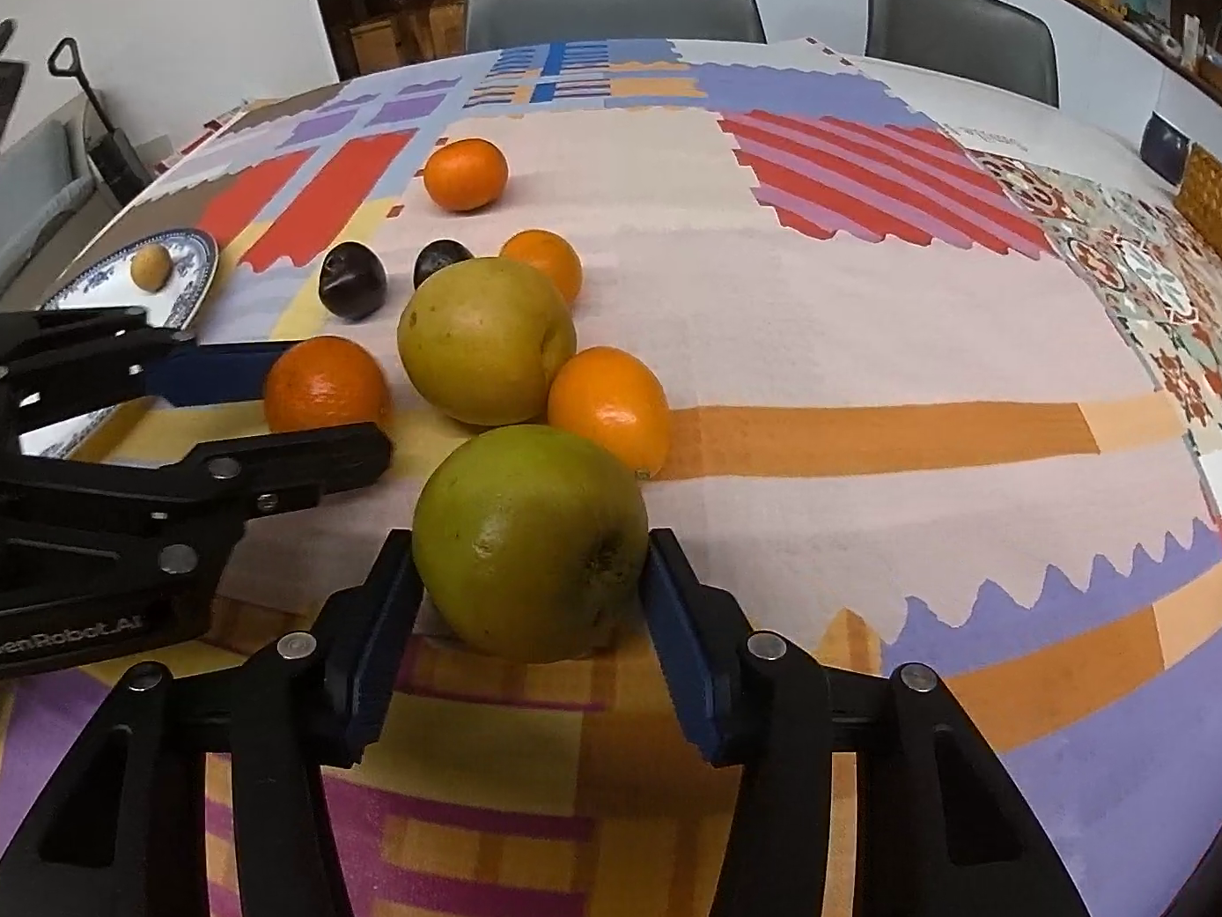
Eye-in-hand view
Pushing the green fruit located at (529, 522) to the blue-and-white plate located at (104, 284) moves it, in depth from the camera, farther
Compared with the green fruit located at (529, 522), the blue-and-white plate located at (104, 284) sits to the left in the photo.
